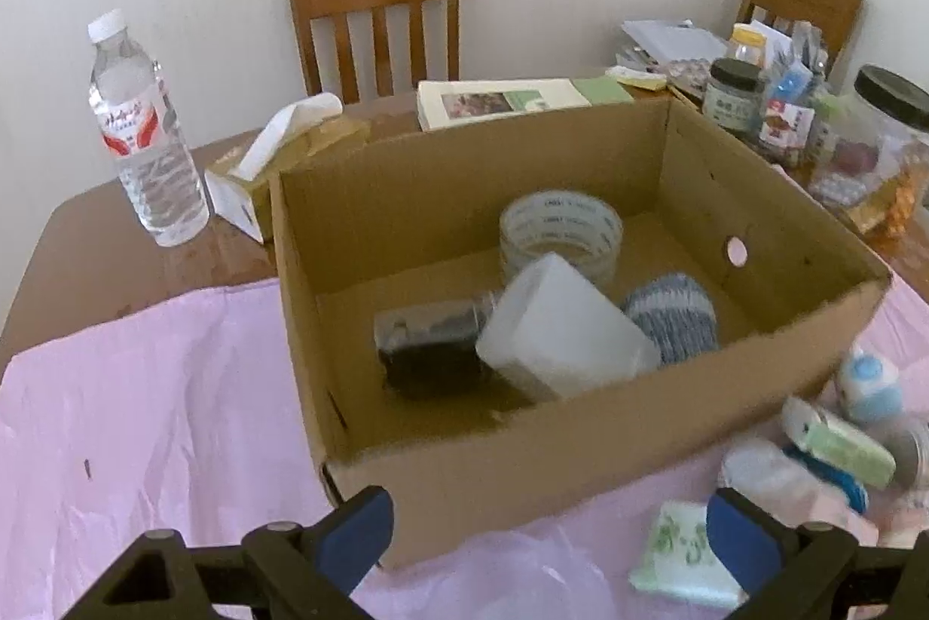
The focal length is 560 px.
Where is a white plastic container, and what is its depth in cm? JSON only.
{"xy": [554, 336], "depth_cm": 26.7}
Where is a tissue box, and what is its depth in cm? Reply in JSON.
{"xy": [245, 203], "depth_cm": 39.4}
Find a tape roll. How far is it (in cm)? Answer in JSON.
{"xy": [579, 227], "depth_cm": 40.4}
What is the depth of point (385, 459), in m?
0.176
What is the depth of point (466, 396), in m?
0.324
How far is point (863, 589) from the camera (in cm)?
7.9
